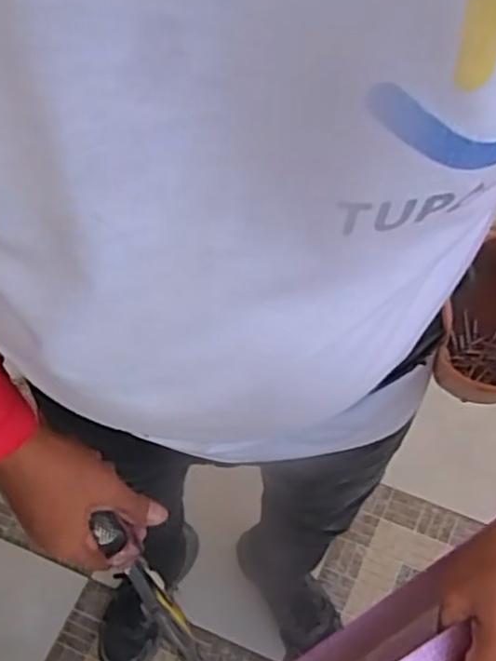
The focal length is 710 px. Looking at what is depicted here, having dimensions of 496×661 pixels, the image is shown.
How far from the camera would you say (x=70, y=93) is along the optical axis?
21.7cm

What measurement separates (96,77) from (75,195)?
40 millimetres

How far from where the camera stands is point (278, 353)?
0.32m

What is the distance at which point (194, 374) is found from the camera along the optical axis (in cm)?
32.7

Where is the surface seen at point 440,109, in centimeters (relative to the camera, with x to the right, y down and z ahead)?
(5.2, -5.6, 21.2)

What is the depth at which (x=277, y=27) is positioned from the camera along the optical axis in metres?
0.20

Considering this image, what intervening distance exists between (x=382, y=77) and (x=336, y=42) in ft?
0.05

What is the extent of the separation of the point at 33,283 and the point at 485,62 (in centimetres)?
18.1

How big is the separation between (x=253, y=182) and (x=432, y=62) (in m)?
0.06

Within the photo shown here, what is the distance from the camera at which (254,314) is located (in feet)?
0.95

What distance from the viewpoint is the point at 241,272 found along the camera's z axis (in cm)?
27.1

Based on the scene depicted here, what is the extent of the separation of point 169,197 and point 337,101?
0.06m

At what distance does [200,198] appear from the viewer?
24.5cm

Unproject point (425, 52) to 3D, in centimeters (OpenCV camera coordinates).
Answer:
(4.3, -6.4, 19.6)

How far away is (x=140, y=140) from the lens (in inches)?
9.02

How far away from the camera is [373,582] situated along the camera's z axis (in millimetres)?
1299

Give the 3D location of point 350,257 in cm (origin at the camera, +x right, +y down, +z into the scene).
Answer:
(3.6, -2.2, 26.5)
